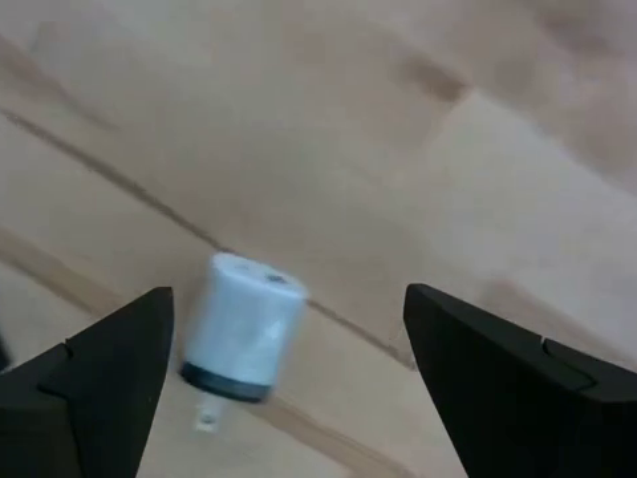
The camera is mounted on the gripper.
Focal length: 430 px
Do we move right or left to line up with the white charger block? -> left
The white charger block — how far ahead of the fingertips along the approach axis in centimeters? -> approximately 1.0cm
